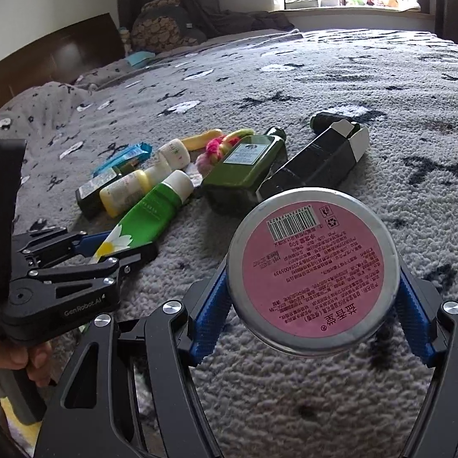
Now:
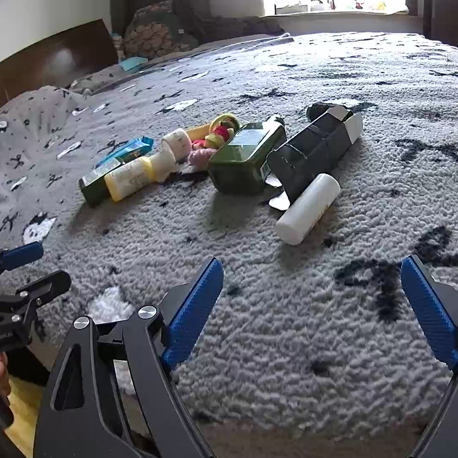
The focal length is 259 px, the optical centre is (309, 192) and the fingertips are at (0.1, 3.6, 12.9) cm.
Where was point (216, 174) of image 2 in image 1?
[211, 195]
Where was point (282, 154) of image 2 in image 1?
[277, 182]
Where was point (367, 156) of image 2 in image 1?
[372, 178]
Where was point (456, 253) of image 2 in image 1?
out of view
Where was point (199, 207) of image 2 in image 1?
[193, 228]
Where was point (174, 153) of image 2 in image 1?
[171, 166]
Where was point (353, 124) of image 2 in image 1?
[358, 140]
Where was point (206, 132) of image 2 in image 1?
[204, 143]
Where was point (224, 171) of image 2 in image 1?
[218, 193]
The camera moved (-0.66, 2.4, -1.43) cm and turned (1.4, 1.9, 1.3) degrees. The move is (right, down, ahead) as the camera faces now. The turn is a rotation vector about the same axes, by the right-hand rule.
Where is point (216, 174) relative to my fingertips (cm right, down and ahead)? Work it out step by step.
Match in image 1: (211, 195)
Lens distortion: small
With the camera's turn undone = (211, 195) rotated by (-1.4, -1.9, -1.3) degrees = (201, 204)
Shift in y = 204 − 174 = 30 px
Pixels from centre = 204 − 192 = 12 px
Depth = (focal length × move down − pixels from centre × move ahead) ÷ shift = (259 × 2.4 − 12 × (-1.43)) ÷ 30 = (621.6 − (-17.16)) ÷ 30 = 638.76 ÷ 30 = 21.3 cm
Right of the camera ≈ -8.0 cm
Down from the camera ≈ -1.5 cm
From the fingertips = (right, down, depth) − fingertips = (-8.0, -1.5, 21.3) − (0.1, 3.6, 12.9) = (-8.1, -5.1, 8.4) cm
Would closing now pinch that exact spot? no
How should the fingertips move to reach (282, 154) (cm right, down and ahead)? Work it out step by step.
Match in image 1: (277, 182)
Lens distortion: small
With the camera's turn undone = (277, 182) rotated by (-1.4, -1.9, -1.3) degrees = (268, 189)
Shift in y = 189 − 154 = 35 px
Pixels from centre = 189 − 192 = -3 px
Depth = (focal length × move down − pixels from centre × move ahead) ÷ shift = (259 × 2.4 − (-3) × (-1.43)) ÷ 35 = (621.6 − 4.29) ÷ 35 = 617.31 ÷ 35 = 17.6 cm
Right of the camera = (x − centre x) × depth ÷ focal length = (282 − 309) × 17.6 ÷ 259 = -1.8 cm
Down from the camera = (y − centre y) × depth ÷ focal length = (154 − 192) × 17.6 ÷ 259 = -2.6 cm
From the fingertips = (right, down, depth) − fingertips = (-1.8, -2.6, 17.6) − (0.1, 3.6, 12.9) = (-1.9, -6.2, 4.7) cm
Would closing now pinch that exact spot? no
